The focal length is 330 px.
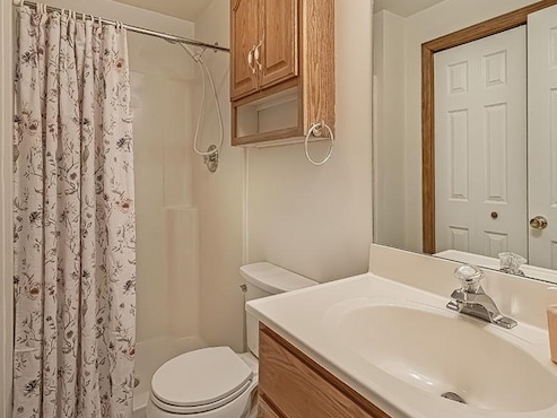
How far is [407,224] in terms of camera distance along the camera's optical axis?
1.12 meters

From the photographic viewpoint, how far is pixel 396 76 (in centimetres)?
111

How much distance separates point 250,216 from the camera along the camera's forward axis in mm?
1821

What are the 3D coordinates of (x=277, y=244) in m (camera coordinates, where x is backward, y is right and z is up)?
(-1.63, -0.01, -0.17)

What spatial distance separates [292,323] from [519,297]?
1.81 ft

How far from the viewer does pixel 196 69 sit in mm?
2208

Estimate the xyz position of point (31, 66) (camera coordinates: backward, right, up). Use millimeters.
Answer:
(-1240, -1024, 591)

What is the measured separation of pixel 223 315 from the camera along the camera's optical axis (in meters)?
2.03

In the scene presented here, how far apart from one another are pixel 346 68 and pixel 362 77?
83 millimetres

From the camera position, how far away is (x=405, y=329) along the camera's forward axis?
93 centimetres

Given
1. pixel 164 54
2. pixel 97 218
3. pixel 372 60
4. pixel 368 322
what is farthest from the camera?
pixel 164 54

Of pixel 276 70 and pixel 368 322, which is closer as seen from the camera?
pixel 368 322

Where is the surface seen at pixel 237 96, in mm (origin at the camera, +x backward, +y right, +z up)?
(-1455, -188, 515)

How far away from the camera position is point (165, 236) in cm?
228

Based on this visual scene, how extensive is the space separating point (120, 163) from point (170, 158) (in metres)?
0.82

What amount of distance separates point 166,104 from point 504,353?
7.13 feet

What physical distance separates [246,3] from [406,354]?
1.40m

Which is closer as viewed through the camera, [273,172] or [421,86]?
[421,86]

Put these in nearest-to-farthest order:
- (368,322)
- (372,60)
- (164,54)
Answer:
1. (368,322)
2. (372,60)
3. (164,54)

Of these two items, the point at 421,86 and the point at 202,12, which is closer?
the point at 421,86

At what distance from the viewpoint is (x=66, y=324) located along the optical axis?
4.53ft

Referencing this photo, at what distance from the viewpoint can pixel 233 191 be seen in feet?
6.28

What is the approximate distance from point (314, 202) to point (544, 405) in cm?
90
